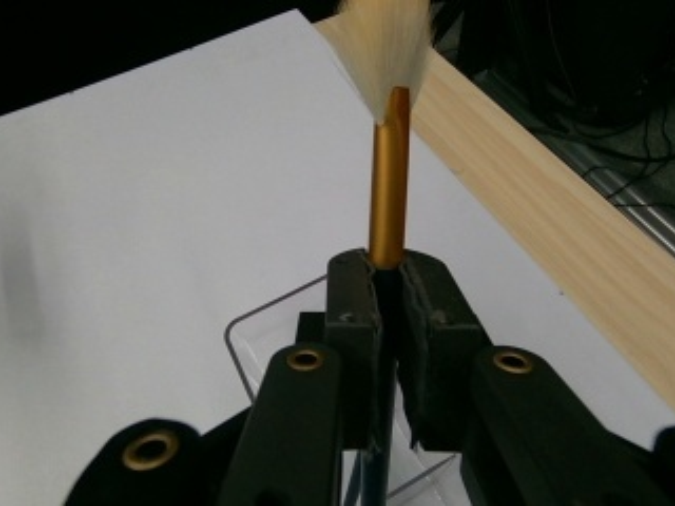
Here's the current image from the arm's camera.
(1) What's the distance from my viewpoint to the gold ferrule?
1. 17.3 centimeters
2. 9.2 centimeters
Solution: 2.
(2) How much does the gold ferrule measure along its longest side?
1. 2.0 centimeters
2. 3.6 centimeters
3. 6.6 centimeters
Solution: 2.
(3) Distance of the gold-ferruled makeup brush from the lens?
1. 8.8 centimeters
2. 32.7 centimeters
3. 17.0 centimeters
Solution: 1.
